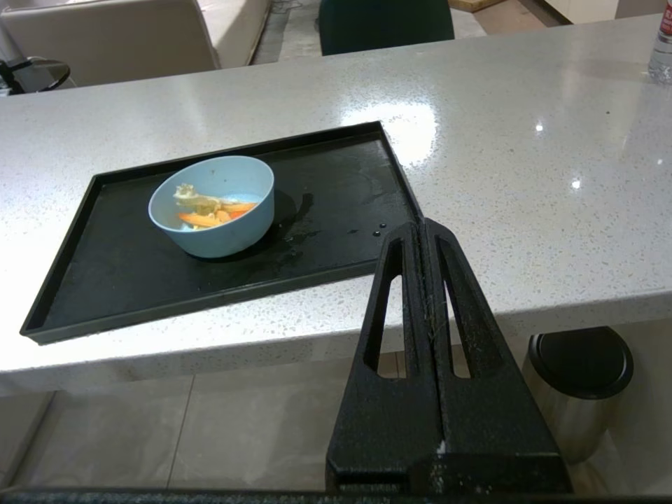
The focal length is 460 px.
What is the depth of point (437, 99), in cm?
62.3
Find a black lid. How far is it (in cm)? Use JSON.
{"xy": [580, 379], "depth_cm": 90.8}
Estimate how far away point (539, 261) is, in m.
0.407
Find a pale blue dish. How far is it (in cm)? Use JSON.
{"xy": [213, 205], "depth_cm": 45.7}
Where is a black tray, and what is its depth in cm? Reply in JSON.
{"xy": [108, 294], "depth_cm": 40.6}
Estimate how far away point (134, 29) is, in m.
2.049
